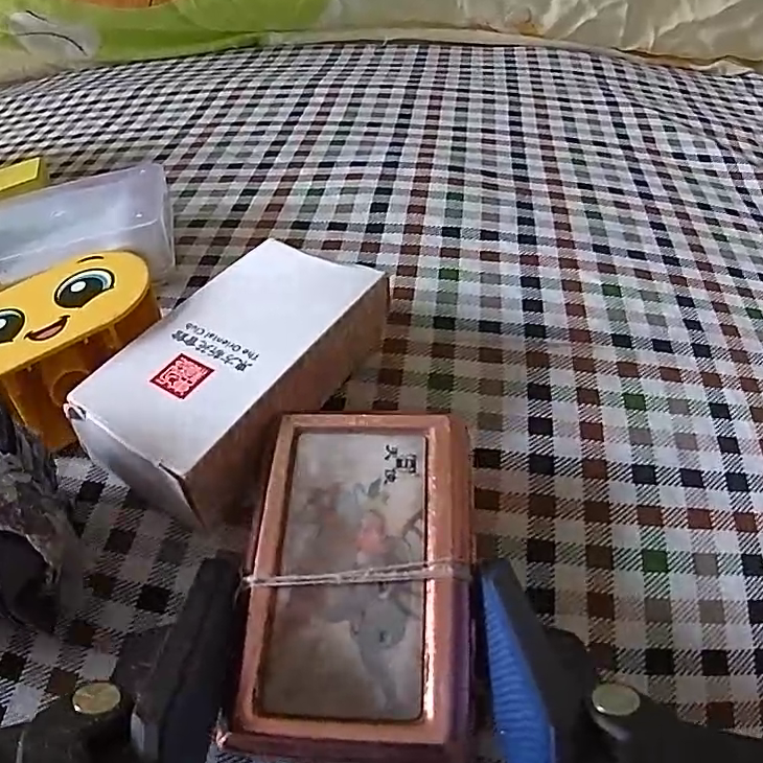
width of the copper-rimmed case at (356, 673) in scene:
3.8 cm
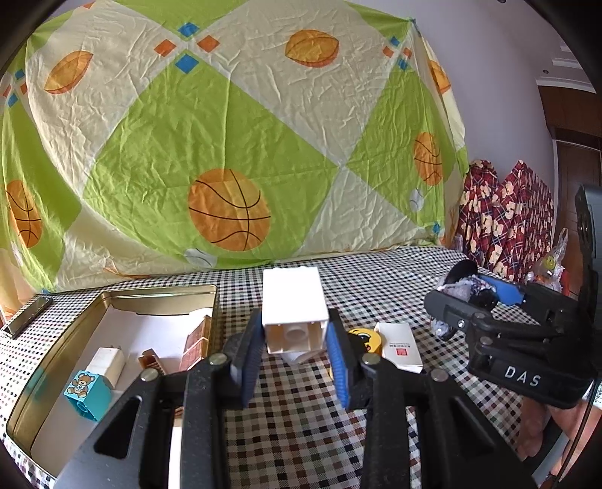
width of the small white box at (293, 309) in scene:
3.1 cm
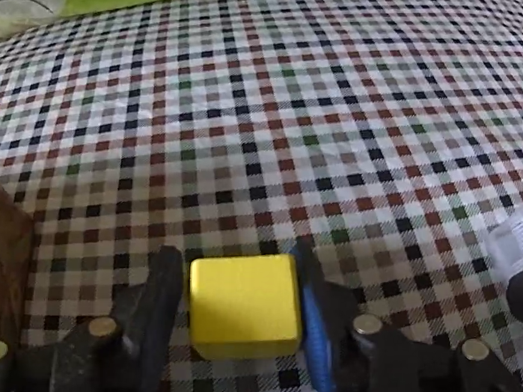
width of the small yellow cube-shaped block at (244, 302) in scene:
2.9 cm
